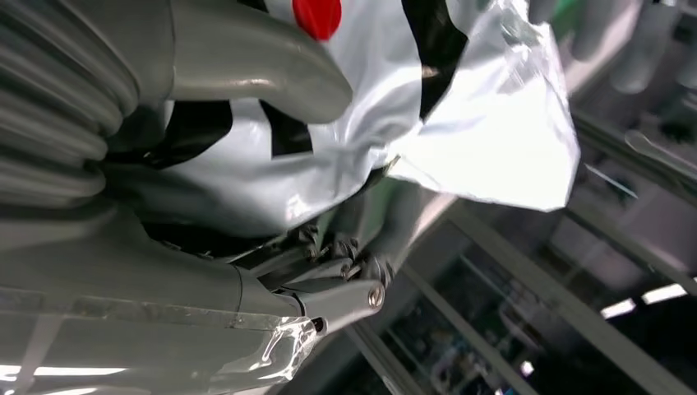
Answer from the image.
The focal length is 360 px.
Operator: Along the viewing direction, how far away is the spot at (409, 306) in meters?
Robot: Looks like 2.52 meters.
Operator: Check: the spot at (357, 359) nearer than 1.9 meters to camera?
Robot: no
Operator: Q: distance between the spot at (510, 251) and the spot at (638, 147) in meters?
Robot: Approximately 0.95 meters.
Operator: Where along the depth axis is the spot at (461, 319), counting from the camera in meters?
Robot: That's 2.29 meters.
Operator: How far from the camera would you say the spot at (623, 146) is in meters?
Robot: The depth is 2.15 meters.
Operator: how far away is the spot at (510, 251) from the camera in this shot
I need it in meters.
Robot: I'd say 2.32 meters.
